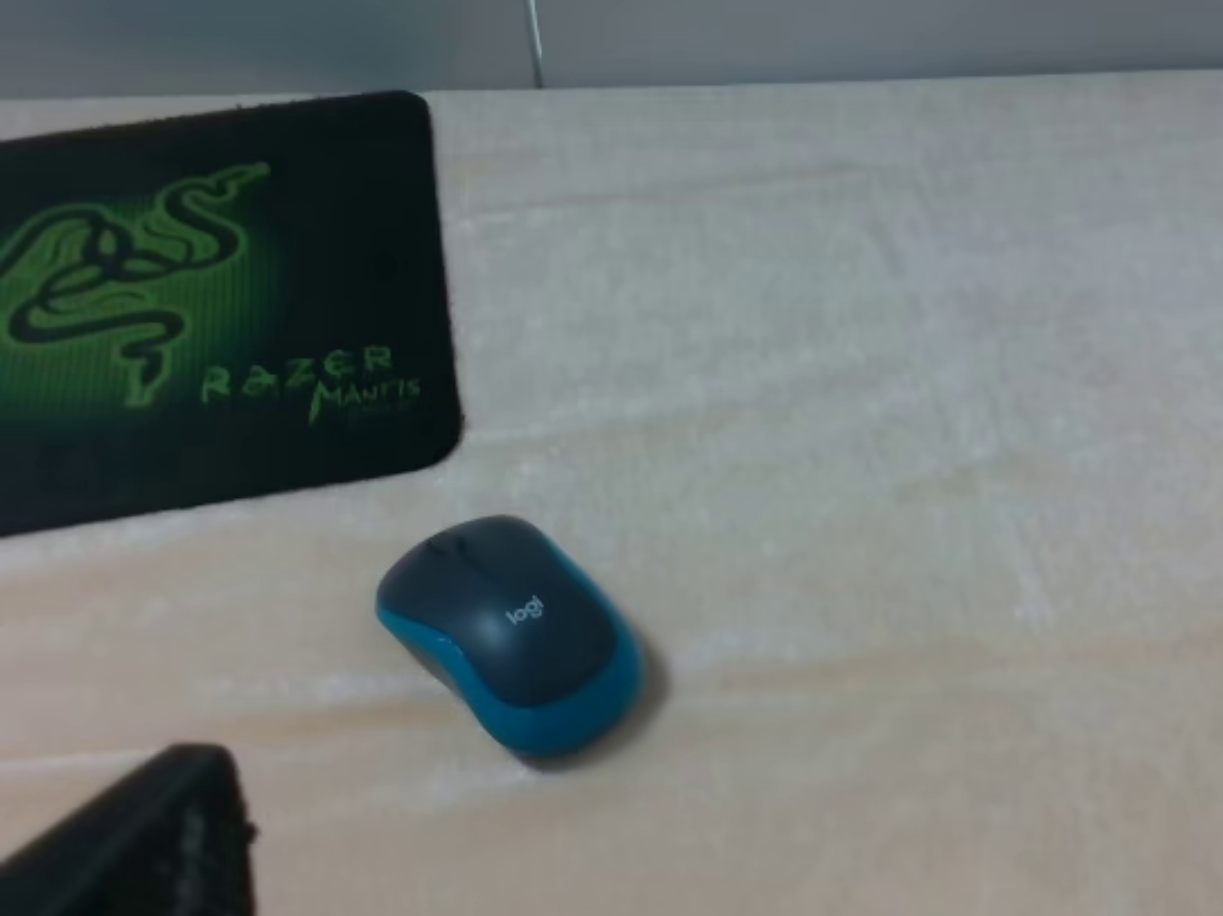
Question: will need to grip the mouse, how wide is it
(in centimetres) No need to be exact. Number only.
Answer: 5

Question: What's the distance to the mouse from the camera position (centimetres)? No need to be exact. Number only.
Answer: 40

